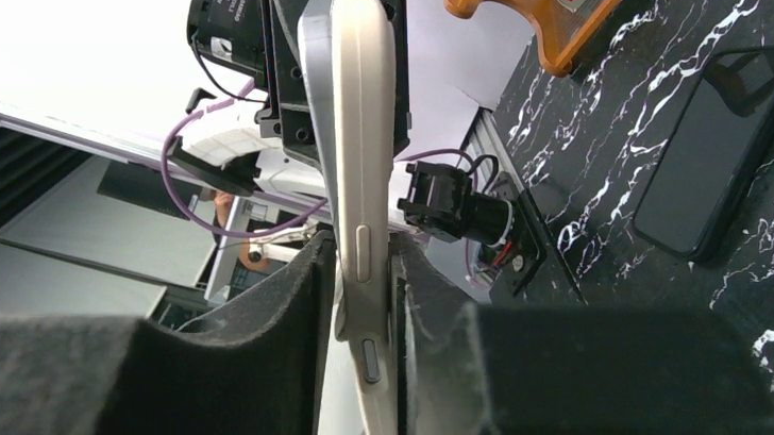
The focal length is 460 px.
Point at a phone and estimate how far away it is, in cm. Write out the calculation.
Pixel: (751, 78)
Edge pixels: (663, 248), (768, 46)
Span in the image = √((768 - 663)² + (248 - 46)²) = 228 px
Actual span ≈ 15.0 cm
Depth = focal length × actual span / span in the image = 460 × 15.0 / 228 = 30.3 cm
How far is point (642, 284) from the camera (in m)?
0.356
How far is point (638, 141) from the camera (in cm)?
41.3
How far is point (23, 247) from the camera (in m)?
2.937
